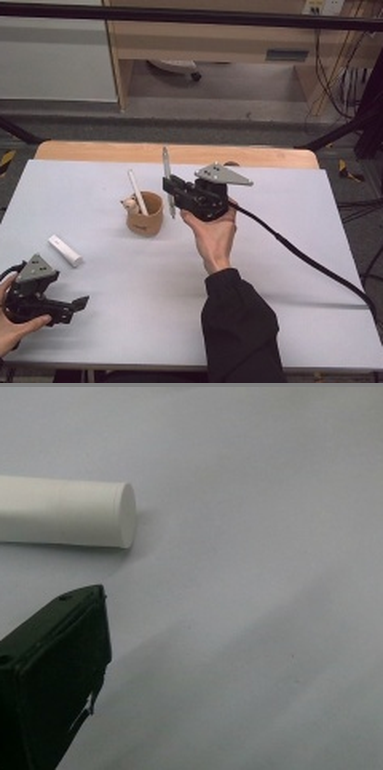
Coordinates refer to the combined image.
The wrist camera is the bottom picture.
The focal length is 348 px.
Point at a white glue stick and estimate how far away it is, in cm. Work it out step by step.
Pixel: (16, 508)
Edge pixels: (9, 542), (13, 476)
Apparent size = √((13 − 9)² + (542 − 476)²) = 66 px
Physical size ≈ 2.4 cm
Depth = focal length × physical size / apparent size = 348 × 2.4 / 66 = 12.7 cm
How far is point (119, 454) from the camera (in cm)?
16.5
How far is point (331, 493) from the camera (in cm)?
16.4
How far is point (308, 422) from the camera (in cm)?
18.6
